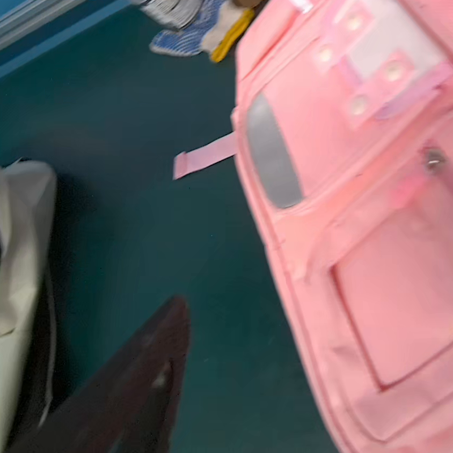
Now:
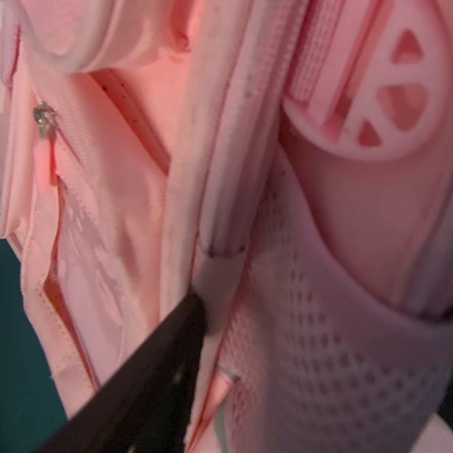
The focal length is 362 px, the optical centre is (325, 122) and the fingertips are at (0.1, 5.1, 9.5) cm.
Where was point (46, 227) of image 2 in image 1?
[364, 223]
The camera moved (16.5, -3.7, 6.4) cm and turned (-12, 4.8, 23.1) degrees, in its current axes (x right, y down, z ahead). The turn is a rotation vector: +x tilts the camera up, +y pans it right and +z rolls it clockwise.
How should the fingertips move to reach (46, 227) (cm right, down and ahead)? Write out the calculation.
Match in image 1: (364, 223)
Lens distortion: small
Without the rotation = (364, 223) rotated by (12, -4.8, -23.1) degrees = (354, 130)
Shift in x = 354 − 46 = 308 px
Pixels from centre = 354 − 325 = 29 px
Depth = (focal length × move right − pixels from centre × move ahead) / shift = (362 × 16.5 − 29 × 6.4) / 308 = (5973 − 185.6) / 308 = 5787.4 / 308 = 18.8 cm
Right of the camera ≈ -14.6 cm
Down from the camera ≈ 5.1 cm
Offset = (right, down, depth) − fingertips = (-14.6, 5.1, 18.8) − (0.1, 5.1, 9.5) = (-14.7, 0.0, 9.3) cm
Between the fingers? no
